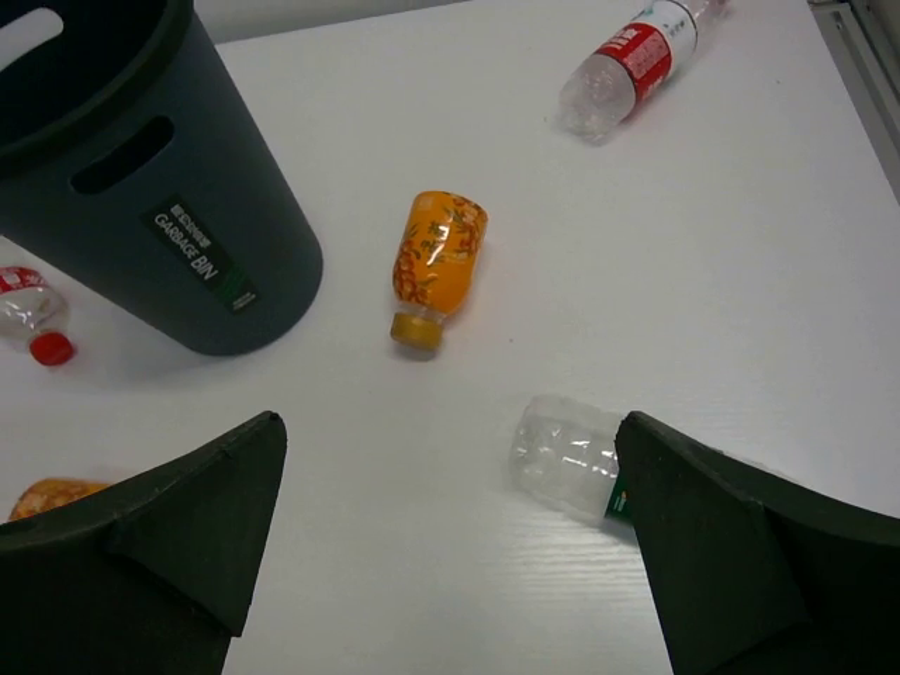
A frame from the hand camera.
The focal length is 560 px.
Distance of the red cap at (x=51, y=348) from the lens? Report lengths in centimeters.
Estimated at 47.6 cm.
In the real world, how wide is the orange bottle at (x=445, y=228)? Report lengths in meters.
0.057 m, roughly.
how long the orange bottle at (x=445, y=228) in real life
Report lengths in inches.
Around 4.7 in long.
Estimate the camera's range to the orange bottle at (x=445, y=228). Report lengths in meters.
Maybe 0.414 m.
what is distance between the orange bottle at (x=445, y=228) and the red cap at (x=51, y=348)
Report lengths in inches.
It's about 14.2 in.
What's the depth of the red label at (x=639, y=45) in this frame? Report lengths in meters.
Maybe 0.473 m.
